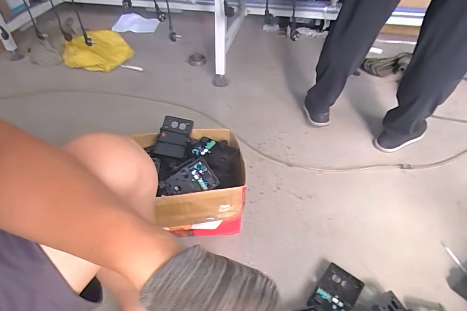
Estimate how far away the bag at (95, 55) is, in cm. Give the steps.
Endpoints: (63, 51), (134, 51)
Actual span ≈ 36.3 cm
Span in pixels = 134 - 63 = 71 px
Focal length ≈ 310 px
Distance from the camera = focal length × actual span / span in pixels = 310 × 36.3 / 71 = 158.5 cm
